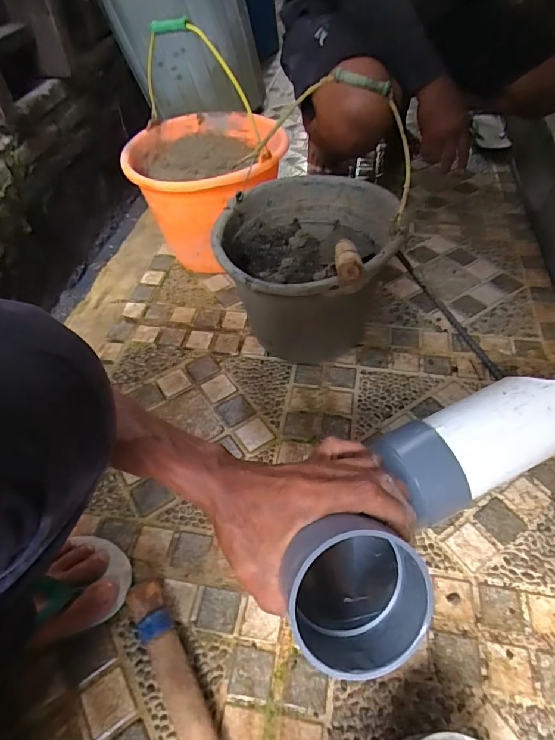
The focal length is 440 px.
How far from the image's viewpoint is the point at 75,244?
119.4 cm

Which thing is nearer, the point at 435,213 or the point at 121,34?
the point at 435,213

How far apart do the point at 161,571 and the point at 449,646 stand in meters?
0.324

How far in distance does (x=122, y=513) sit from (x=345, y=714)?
1.103 feet

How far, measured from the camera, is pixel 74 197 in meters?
1.179

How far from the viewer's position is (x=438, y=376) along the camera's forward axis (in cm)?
69.0

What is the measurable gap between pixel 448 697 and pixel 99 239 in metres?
1.352

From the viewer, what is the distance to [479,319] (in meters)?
0.768

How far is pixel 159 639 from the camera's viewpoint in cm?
44.8

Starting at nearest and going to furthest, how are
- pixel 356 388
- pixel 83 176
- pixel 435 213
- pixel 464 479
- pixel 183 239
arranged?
1. pixel 464 479
2. pixel 356 388
3. pixel 183 239
4. pixel 435 213
5. pixel 83 176

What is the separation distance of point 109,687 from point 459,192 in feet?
3.743

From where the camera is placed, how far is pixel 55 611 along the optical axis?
46.0cm

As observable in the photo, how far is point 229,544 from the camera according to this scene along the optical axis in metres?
0.331

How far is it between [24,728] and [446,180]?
1220mm

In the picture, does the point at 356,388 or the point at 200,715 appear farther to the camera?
the point at 356,388

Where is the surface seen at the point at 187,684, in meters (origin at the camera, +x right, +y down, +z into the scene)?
(-0.086, 0.302, 0.418)

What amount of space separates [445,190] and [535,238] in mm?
253

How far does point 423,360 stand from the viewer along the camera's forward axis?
2.346ft

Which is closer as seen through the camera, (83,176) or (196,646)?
(196,646)

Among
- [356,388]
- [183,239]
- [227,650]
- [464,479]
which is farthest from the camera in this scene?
[183,239]

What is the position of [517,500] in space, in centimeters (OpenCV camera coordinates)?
(30.3, 16.5, 55.1)

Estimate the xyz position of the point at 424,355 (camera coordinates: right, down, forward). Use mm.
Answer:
(244, -24, 723)

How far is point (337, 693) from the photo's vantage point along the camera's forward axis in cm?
43.0
